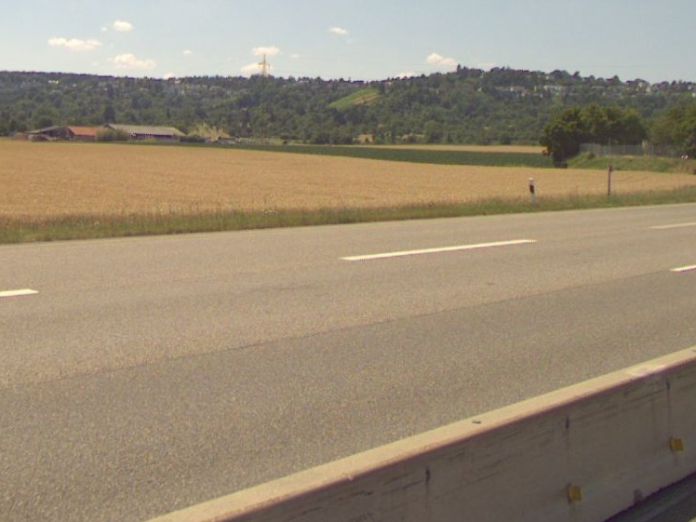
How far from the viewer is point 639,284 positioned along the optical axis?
1224 cm

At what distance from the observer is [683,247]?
18.0 m

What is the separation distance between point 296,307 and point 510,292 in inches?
113

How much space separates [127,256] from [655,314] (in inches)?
287

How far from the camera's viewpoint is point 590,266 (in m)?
14.4

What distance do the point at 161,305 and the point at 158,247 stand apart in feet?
19.8

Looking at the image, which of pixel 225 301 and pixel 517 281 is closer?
pixel 225 301

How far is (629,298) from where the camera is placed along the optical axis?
442 inches

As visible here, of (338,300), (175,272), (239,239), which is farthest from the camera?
(239,239)

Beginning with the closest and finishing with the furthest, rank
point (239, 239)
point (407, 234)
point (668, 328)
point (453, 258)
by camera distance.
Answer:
point (668, 328) < point (453, 258) < point (239, 239) < point (407, 234)

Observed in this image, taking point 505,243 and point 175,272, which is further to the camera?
point 505,243

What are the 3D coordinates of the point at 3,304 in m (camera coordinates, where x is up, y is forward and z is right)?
(-0.47, 9.02, -3.48)

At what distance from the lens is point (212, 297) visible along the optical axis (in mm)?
10191

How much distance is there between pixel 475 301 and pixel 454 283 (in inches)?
64.1

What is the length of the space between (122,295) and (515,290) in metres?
4.61

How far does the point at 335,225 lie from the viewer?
21450mm

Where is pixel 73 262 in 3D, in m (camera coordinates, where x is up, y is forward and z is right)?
(-0.07, 12.76, -3.88)

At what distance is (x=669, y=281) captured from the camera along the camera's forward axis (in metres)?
12.9

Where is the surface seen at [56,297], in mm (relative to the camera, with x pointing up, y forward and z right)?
(-417, 9750, -3155)

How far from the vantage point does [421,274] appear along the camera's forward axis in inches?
507

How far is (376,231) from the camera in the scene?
65.9 ft

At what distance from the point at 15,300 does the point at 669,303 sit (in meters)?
6.91

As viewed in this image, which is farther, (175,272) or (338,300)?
(175,272)
